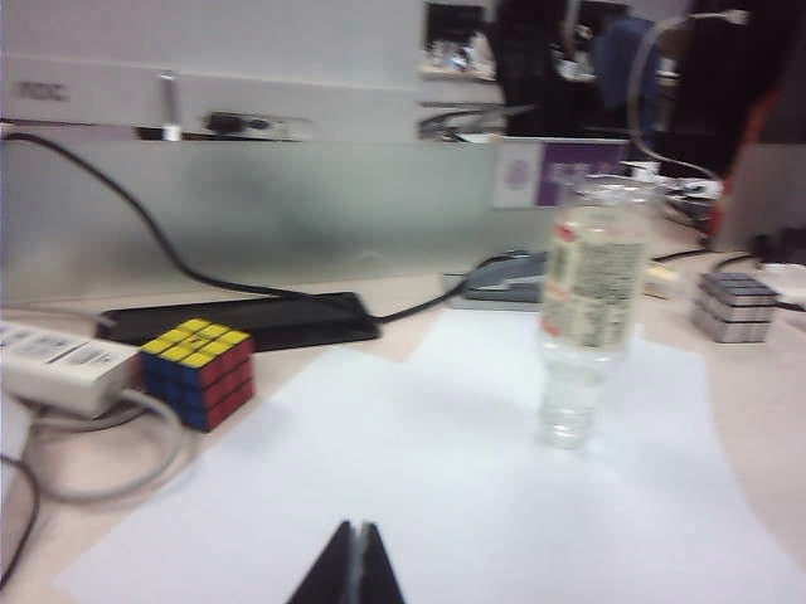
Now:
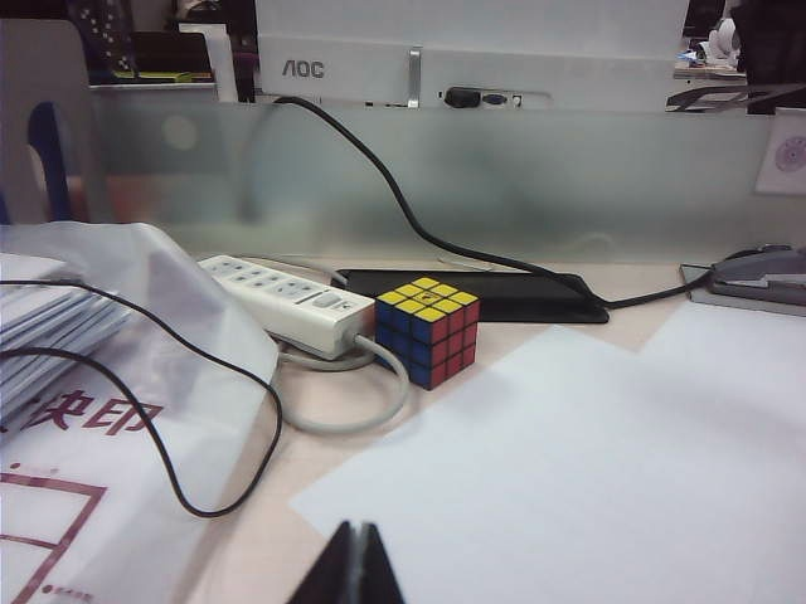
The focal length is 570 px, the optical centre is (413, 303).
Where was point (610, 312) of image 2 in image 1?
[382, 327]
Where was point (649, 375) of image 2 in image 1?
[413, 382]
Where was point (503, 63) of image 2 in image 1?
[263, 90]
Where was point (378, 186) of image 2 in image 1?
[135, 222]
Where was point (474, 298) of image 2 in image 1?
[245, 336]
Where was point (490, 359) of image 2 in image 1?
[270, 390]
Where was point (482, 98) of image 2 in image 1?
[245, 124]
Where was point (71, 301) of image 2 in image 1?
out of view
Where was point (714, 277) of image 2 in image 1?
[468, 285]
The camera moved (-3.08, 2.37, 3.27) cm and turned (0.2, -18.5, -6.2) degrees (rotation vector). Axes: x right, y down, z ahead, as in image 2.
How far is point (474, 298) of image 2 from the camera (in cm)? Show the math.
Match in image 1: (245, 336)
Lens distortion: small
Without the rotation = (245, 336) rotated by (-0.2, 18.5, 6.2) degrees = (431, 329)
Shift in x = 431 − 474 = -43 px
Pixels from centre = 431 − 413 = 18 px
Depth = (focal length × move right − pixels from centre × move ahead) ÷ shift = (570 × (-3.08) − 18 × 3.27) ÷ (-43) = (-1755.6 − 58.86) ÷ (-43) = -1814.46 ÷ (-43) = 42.2 cm
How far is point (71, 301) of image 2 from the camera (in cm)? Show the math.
Match in image 1: out of view, so can't triangulate
Depth by eye ≈ 35.5 cm
